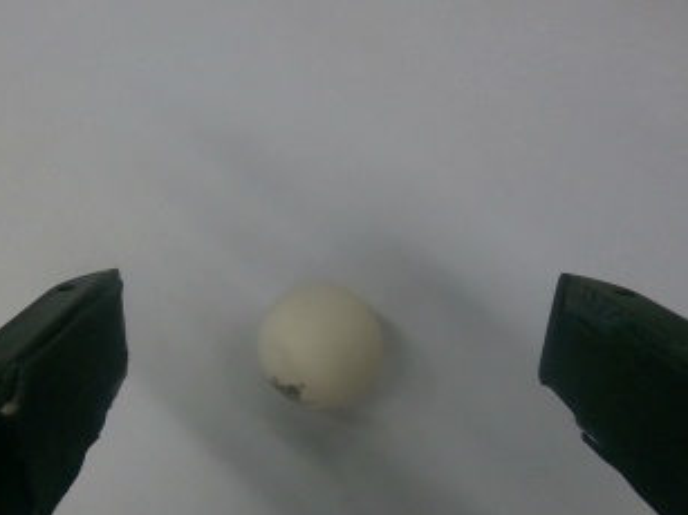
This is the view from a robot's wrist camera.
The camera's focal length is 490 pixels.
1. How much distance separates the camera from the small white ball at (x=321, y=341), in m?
About 0.142 meters.
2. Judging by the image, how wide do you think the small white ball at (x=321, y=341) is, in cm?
About 3.9 centimeters.
